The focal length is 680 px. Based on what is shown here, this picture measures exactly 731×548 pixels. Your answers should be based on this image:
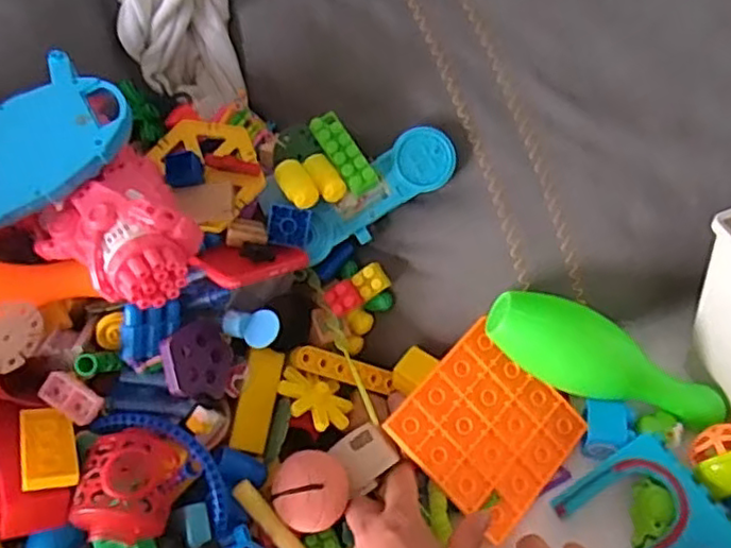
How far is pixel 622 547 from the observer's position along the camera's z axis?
498 mm

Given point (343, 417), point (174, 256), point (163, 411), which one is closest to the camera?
point (174, 256)

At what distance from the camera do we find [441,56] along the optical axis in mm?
564

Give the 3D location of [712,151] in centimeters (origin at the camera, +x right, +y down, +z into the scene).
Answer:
(28.6, -10.1, 56.0)

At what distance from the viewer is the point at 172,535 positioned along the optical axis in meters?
0.460

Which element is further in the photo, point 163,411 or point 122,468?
point 163,411

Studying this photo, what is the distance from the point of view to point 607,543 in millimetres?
503

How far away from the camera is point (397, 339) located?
0.591 m

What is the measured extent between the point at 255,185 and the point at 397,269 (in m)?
0.139

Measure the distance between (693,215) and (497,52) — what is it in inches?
8.23

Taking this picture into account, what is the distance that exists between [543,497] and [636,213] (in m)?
0.240

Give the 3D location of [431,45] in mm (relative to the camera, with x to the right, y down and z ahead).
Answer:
(55, -190, 566)

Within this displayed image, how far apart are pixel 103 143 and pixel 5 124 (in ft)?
0.246

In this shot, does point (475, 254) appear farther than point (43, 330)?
Yes

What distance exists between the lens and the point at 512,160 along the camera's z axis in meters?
0.555

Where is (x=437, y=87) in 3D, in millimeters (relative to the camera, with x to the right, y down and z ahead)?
(59, -154, 562)

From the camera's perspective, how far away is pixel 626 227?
55.8 cm

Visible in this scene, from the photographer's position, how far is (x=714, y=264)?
1.630 ft

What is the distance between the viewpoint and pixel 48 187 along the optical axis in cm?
42.7

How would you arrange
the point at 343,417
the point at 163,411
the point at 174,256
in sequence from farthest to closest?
the point at 343,417, the point at 163,411, the point at 174,256

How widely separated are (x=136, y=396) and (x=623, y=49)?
465mm

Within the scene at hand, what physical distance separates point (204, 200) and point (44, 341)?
151 millimetres

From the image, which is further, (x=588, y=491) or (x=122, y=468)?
(x=588, y=491)
